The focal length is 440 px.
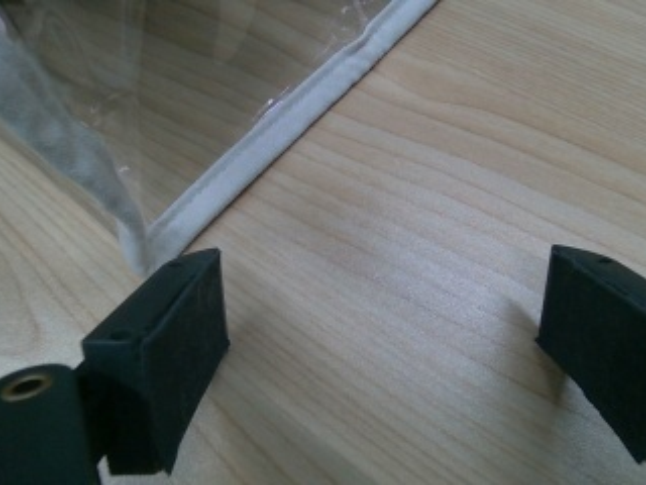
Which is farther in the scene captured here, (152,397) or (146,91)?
(146,91)

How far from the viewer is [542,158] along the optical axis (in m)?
0.129

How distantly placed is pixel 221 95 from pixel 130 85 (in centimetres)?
3.1

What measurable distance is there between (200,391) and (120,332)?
0.023 meters

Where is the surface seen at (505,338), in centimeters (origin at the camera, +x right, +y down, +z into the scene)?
(4.5, 2.3, 10.4)

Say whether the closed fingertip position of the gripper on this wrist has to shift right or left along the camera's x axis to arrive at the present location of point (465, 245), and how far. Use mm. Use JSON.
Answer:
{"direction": "right", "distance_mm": 23}

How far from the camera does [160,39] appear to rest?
160 mm

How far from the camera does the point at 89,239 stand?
121 millimetres

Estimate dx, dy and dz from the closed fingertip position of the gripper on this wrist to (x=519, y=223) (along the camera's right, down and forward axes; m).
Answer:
(0.039, -0.014, 0.007)

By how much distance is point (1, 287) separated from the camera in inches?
4.51

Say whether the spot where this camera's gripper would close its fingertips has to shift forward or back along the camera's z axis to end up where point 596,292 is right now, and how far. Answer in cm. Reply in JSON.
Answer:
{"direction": "back", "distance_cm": 4.0}

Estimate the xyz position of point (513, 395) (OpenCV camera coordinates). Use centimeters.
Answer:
(4.4, 3.5, 9.8)

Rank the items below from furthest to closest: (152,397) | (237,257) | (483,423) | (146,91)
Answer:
(146,91) > (237,257) > (483,423) > (152,397)

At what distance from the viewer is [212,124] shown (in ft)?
0.456

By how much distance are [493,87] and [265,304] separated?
0.339 feet

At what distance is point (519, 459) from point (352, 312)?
0.161ft

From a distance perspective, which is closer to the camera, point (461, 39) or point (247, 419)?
point (247, 419)

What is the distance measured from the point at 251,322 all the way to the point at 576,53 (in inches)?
5.69

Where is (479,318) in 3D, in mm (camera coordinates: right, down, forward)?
(39, 19, 106)

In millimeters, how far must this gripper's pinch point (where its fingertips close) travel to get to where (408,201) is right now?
25

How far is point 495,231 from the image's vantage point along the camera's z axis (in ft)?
0.386

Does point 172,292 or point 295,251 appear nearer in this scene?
point 172,292

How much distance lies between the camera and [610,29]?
156 mm

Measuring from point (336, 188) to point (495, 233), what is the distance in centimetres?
4.6

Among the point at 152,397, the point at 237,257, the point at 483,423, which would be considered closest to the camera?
the point at 152,397

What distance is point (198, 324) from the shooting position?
79 millimetres

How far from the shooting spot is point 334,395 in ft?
0.326
